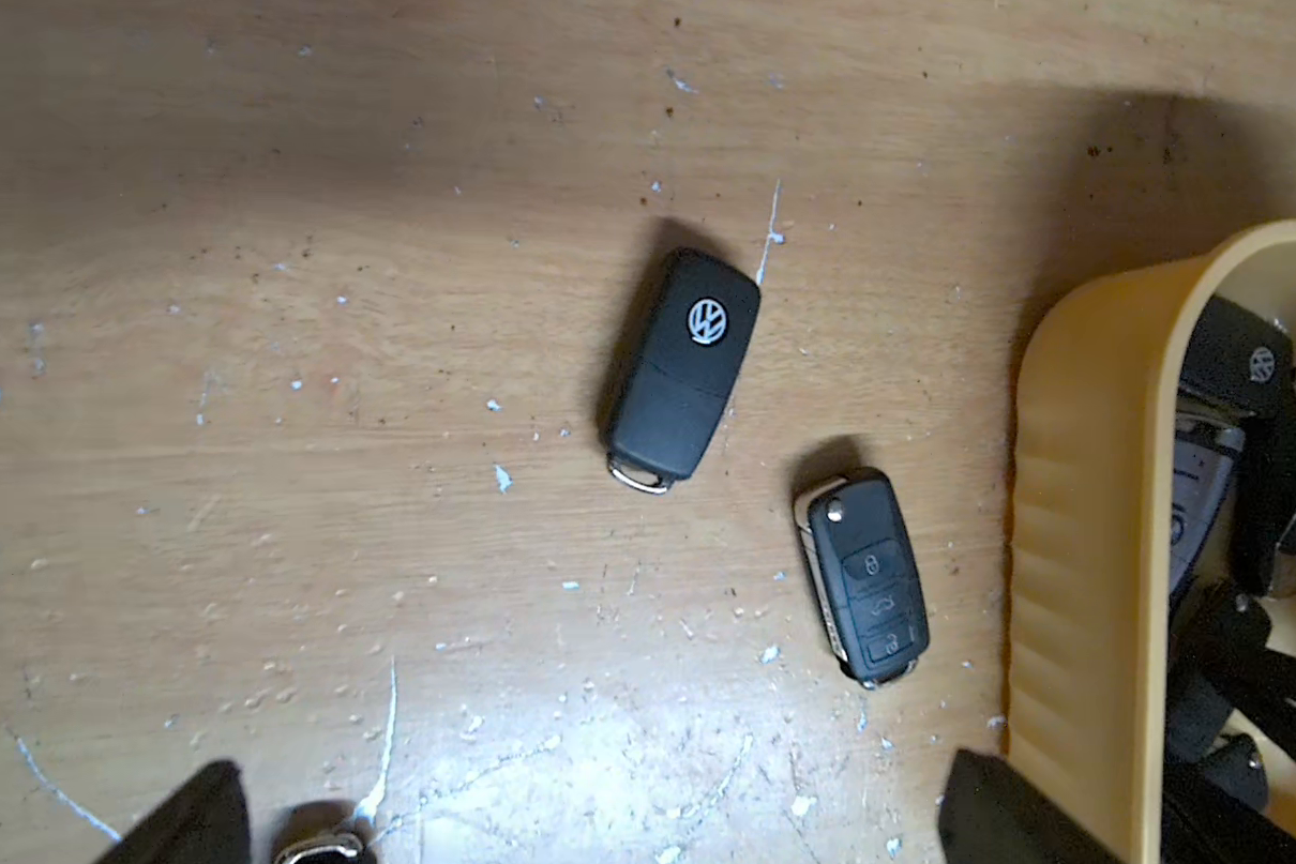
the button key at (865, 581) observed depth: 0.233 m
breadth of the button key at (865, 581): 0.035 m
longest side of the button key at (865, 581): 0.067 m
line length the VW-badge key at (681, 368) to the button key at (865, 581): 0.091 m
